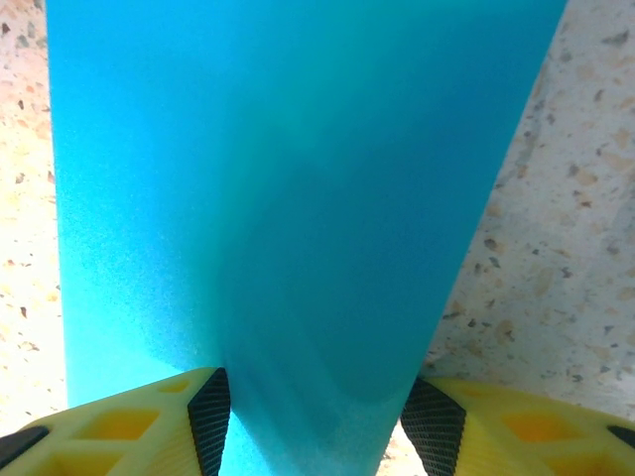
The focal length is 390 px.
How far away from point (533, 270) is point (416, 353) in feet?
0.095

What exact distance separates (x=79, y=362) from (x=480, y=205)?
110mm

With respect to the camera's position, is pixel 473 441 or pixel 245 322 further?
pixel 245 322

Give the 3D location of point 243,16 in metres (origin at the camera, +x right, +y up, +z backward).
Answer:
(-0.013, 0.038, -0.065)

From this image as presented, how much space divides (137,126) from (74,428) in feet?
0.182

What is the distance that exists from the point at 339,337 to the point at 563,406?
4.3 centimetres

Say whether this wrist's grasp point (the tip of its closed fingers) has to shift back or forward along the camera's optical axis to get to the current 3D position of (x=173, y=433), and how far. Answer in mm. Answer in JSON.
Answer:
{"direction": "back", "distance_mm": 31}

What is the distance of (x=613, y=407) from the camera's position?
0.080 m

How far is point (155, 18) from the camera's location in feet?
0.224

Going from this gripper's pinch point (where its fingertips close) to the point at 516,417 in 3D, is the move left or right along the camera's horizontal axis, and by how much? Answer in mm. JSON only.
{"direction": "right", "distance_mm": 34}

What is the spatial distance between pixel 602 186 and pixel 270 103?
0.193 ft

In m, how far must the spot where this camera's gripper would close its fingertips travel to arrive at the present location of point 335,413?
0.007

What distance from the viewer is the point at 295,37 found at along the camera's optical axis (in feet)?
0.211

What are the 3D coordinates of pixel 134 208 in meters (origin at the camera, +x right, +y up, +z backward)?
(-0.040, 0.007, -0.084)

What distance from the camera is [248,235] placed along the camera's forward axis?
0.080 metres

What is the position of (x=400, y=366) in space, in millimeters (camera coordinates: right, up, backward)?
(18, -27, -85)

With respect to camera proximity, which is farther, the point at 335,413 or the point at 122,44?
the point at 335,413

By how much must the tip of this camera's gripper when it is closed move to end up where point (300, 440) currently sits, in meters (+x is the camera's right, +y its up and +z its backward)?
(-0.006, -0.016, -0.006)

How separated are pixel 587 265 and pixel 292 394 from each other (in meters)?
0.069

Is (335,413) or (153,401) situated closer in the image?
(153,401)

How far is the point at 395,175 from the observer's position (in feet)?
0.228

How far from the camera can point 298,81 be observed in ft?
0.220

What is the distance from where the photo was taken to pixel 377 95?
0.065 metres

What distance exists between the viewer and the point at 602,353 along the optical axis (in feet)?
0.249

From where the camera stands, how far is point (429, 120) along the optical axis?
2.56 inches
